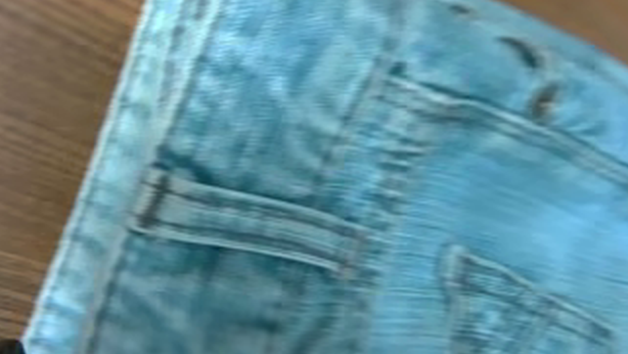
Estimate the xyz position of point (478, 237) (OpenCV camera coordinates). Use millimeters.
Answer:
(60, 22, 229)

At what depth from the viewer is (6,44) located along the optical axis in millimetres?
157

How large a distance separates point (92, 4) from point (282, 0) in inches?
2.06

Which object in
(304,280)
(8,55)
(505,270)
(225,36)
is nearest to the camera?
(8,55)

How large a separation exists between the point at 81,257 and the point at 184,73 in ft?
0.182

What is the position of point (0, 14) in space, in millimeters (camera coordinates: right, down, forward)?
(-76, -39, 155)

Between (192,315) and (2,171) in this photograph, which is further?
(192,315)

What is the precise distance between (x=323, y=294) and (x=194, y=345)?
0.042 m

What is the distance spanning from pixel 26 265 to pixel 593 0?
9.00 inches

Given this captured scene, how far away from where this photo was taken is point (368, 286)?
0.210 metres

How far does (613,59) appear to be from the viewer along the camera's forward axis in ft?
0.859

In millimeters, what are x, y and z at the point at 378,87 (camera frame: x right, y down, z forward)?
(21, -28, 199)

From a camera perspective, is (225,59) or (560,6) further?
(560,6)

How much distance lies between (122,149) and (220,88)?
0.031 metres

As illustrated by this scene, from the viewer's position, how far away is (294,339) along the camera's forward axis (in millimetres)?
200

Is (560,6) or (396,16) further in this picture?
(560,6)

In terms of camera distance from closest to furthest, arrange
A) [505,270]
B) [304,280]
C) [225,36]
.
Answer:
[225,36] < [304,280] < [505,270]

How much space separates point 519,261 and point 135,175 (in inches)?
5.77

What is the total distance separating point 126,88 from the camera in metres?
0.170

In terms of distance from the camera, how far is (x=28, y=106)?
160 millimetres

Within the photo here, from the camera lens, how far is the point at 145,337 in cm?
17.9

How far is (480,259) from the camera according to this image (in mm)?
231

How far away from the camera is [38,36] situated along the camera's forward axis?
6.28 inches
